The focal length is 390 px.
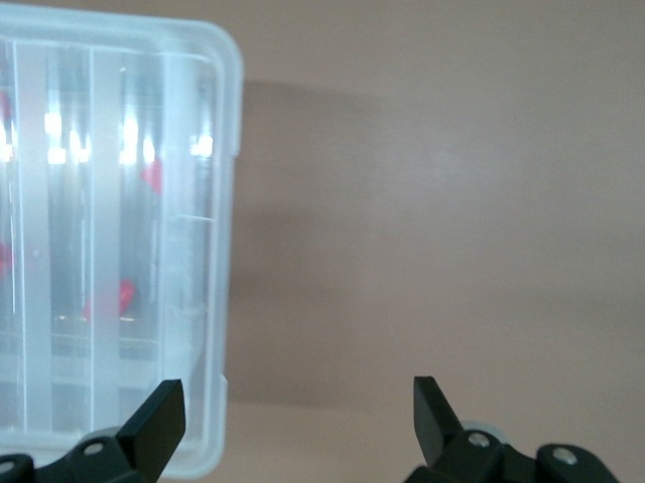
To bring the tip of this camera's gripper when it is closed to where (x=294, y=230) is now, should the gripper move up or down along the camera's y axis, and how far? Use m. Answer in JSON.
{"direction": "up", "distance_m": 0.075}

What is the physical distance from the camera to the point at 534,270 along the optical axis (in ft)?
1.67

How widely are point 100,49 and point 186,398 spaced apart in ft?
1.04

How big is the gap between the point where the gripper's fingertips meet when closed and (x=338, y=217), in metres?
0.35

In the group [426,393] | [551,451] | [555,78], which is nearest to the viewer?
[551,451]

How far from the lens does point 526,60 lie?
475 mm

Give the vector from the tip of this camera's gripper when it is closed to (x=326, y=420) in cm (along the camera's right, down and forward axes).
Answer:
(1.2, 18.5, 37.3)

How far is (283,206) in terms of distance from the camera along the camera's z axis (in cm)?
49.7

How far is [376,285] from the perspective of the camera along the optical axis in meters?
0.51

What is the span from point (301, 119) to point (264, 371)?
0.34 metres

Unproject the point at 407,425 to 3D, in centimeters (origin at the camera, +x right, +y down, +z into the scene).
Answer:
(11.4, 25.3, 53.8)

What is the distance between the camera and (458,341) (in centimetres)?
52.2

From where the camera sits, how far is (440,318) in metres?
0.52

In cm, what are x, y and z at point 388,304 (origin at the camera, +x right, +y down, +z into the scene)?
(8.4, 8.1, 51.5)

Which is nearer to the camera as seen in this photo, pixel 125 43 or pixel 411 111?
pixel 125 43

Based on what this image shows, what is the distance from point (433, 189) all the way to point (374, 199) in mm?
77

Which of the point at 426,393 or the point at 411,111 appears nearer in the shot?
the point at 426,393

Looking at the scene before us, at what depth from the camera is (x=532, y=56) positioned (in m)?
0.47

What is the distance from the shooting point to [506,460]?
100 mm

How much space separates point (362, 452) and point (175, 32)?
1.792ft

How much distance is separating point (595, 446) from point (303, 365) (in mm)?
426

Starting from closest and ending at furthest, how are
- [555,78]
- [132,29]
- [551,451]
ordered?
1. [551,451]
2. [132,29]
3. [555,78]

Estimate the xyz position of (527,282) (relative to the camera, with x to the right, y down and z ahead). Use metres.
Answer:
(0.267, 0.052, 0.512)

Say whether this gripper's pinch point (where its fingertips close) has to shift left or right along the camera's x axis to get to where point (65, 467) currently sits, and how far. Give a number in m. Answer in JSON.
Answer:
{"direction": "left", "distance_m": 0.056}

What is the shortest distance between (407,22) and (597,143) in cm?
28.2

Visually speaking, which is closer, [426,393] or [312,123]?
[426,393]

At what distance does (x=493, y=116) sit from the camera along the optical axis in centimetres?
48.3
